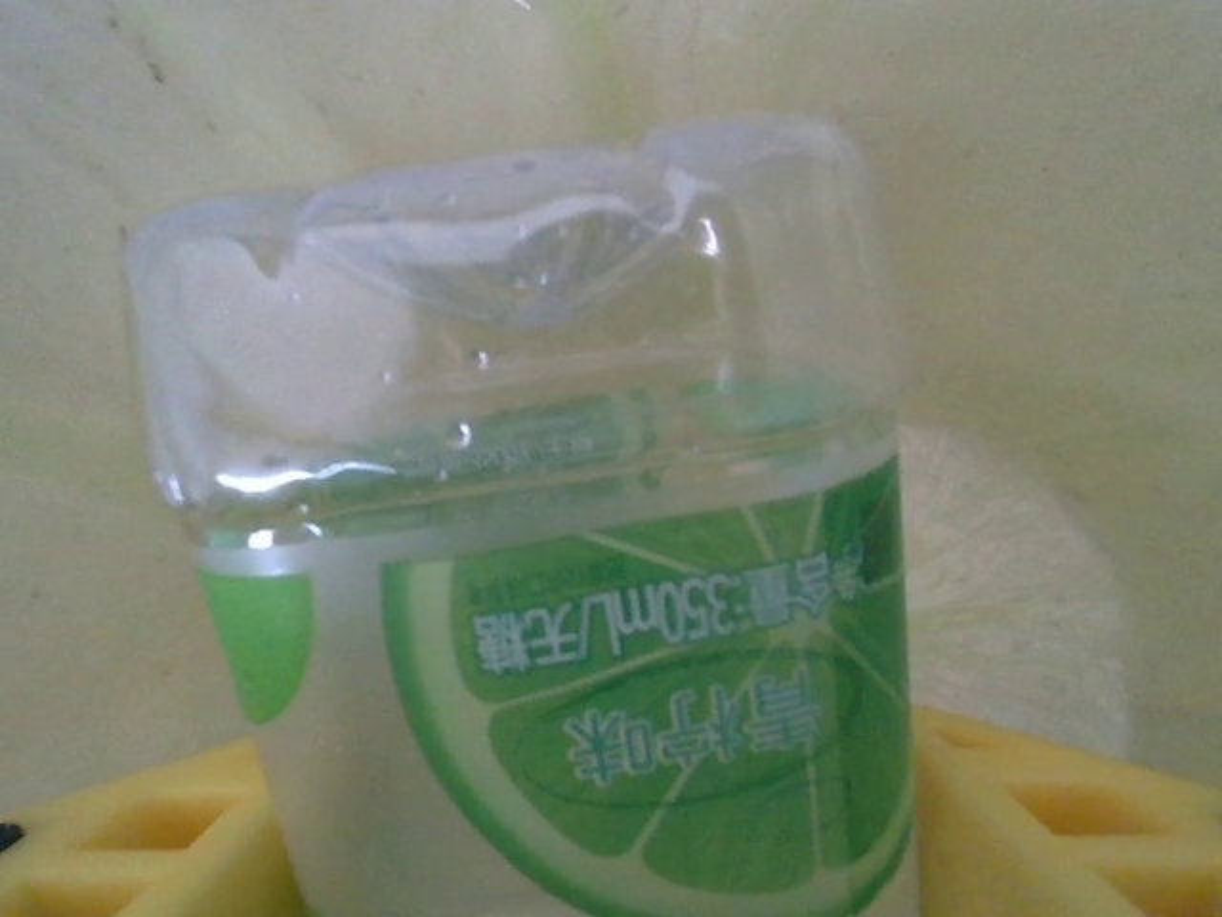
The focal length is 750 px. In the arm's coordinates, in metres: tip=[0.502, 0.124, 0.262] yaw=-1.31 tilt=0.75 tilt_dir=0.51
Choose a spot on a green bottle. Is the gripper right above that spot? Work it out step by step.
Green bottle: pixel (575, 629)
Spot straight below the gripper: (622, 741)
Gap right in the image ≈ 0.007 m, after correcting for the viewing angle (in raw pixels, the point is left of the landing spot)
Gap up in the image ≈ 0.012 m
Image right, in the arm's axes = (cos(yaw), sin(yaw)) = (cos(-1.31), sin(-1.31)) = (0.258, -0.966)
Image up, in the arm's axes = (-sin(yaw), cos(yaw)) = (0.966, 0.258)
Move = gap right × image right + gap up × image up = 0.007 × (0.258, -0.966) + 0.012 × (0.966, 0.258) = (0.013, -0.004) m
Target = tip + move = (0.502, 0.124) + (0.013, -0.004) = (0.515, 0.120) m
Length of the move = √(0.013² + (-0.004)²) = 0.014 m
Lined up (within 0.02 m)? 0.014 < 0.02, so yes
